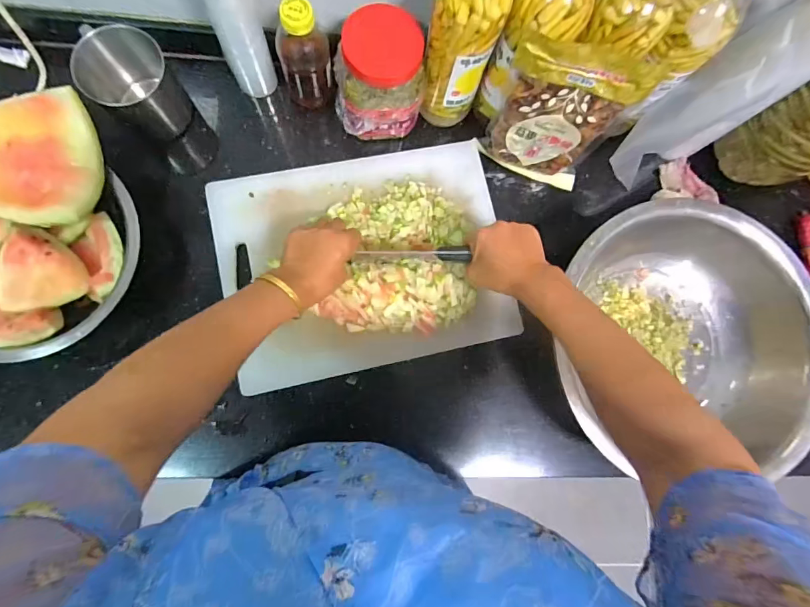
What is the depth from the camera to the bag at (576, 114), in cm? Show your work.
Opposite edges: (598, 44), (549, 175)
Actual size across the view ≈ 18.3 cm
Apparent size = √((598 − 549)² + (175 − 44)²) = 140 px
Focal length ≈ 420 px
Depth = focal length × actual size ÷ apparent size = 420 × 18.3 ÷ 140 = 54.9 cm
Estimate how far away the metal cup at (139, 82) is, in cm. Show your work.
Opposite edges: (74, 45), (194, 112)
Actual size across the view ≈ 18.0 cm
Apparent size = √((194 − 74)² + (112 − 45)²) = 137 px
Depth = focal length × actual size ÷ apparent size = 420 × 18.0 ÷ 137 = 55.2 cm
